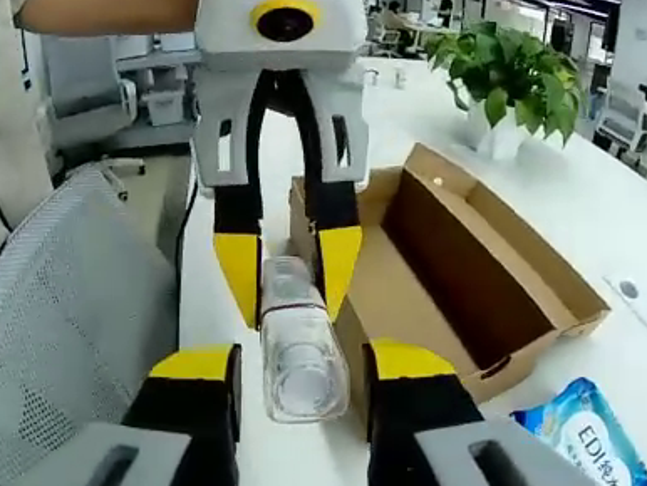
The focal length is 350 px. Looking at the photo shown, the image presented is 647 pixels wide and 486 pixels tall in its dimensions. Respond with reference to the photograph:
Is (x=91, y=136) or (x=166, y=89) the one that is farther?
(x=166, y=89)

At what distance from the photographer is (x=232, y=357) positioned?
0.100 m

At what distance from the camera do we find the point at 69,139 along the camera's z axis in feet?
5.291

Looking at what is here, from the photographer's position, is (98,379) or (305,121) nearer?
(305,121)

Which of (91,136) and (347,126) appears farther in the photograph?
(91,136)

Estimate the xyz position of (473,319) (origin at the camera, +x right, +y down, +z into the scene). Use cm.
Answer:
(15.5, 8.3, 33.8)

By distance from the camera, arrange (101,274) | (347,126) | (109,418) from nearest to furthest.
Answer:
(347,126), (109,418), (101,274)

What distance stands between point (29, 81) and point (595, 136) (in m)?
4.578

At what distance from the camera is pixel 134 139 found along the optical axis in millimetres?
2237

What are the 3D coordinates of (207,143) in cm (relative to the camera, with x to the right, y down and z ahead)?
(-5.5, -4.6, 15.5)

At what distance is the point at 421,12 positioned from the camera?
517.0 cm

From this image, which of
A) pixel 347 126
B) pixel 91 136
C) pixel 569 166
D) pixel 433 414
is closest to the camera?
pixel 433 414

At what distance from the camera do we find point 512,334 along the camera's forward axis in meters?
0.286

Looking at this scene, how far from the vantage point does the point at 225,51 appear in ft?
0.435

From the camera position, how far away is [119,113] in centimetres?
170.5

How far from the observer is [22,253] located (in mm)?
193

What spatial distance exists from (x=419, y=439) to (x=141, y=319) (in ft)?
1.108

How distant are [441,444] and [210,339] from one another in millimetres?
306

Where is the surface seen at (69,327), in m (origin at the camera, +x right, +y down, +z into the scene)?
(-0.205, 0.079, 0.231)

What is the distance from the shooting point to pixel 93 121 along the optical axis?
5.376 feet

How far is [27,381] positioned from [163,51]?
2.438m

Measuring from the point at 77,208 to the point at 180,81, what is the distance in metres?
2.888

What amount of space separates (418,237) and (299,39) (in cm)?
33.3
